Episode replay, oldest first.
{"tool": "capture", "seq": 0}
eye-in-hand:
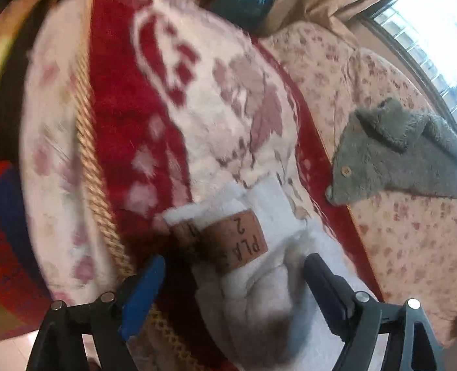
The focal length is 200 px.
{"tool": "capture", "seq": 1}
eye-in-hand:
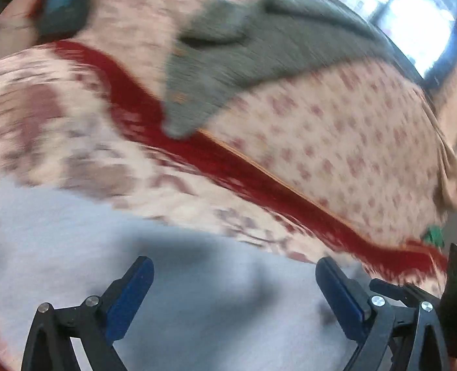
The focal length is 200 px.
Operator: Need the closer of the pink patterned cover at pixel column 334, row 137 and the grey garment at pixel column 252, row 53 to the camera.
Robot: grey garment
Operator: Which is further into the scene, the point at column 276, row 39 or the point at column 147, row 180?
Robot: point at column 276, row 39
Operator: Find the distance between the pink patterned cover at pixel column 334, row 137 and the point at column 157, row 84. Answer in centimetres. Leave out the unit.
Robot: 44.7
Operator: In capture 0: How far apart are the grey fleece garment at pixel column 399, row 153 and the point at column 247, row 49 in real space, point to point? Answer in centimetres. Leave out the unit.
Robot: 46.2
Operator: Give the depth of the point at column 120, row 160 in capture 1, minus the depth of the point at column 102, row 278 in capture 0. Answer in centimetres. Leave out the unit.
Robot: 19.7
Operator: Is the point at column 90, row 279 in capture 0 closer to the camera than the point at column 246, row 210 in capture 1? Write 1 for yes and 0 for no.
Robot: 1
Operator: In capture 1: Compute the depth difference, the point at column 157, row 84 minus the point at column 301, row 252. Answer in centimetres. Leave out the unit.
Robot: 7.2
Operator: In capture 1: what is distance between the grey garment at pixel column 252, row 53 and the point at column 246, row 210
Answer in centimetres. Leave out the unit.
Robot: 33.5
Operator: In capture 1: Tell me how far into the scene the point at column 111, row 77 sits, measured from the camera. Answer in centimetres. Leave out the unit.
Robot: 34.2
